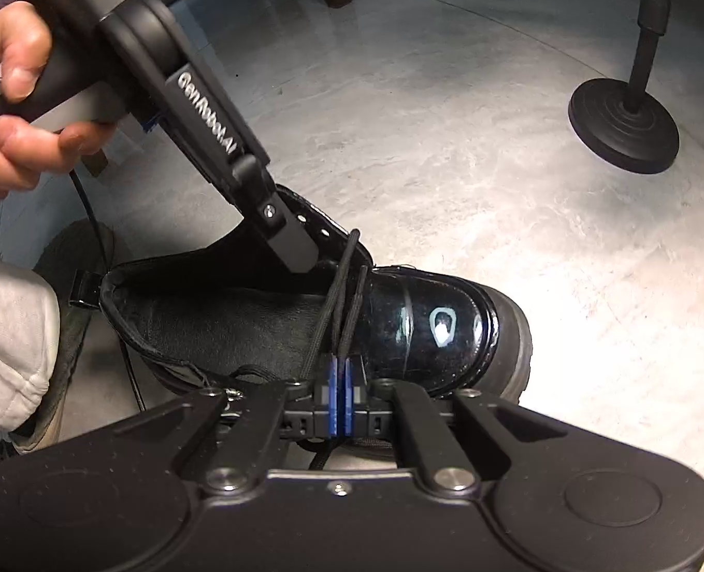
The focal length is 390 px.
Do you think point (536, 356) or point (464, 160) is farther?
point (464, 160)

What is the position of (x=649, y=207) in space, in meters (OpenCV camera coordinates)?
(0.241, -0.061, 0.240)

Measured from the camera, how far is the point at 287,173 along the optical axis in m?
0.350

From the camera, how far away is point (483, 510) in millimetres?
50

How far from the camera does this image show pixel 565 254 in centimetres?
24.9

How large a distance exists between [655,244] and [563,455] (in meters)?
0.264

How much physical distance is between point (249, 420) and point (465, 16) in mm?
511

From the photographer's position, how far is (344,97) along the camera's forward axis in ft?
1.226

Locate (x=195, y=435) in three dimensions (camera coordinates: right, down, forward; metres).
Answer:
(-0.031, 0.030, 0.069)

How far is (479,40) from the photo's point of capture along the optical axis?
36.3cm

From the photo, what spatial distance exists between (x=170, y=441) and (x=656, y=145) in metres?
0.386

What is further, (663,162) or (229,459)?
(663,162)

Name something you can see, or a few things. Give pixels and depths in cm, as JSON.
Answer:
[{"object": "grey floor", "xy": [442, 128], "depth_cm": 32.2}]

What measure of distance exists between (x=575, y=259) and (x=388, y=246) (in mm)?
141

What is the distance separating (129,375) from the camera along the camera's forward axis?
30.9 centimetres

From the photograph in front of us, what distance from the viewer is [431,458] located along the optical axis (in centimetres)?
6.4

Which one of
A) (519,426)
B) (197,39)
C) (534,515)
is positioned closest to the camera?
(534,515)

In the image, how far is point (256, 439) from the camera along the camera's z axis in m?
0.069
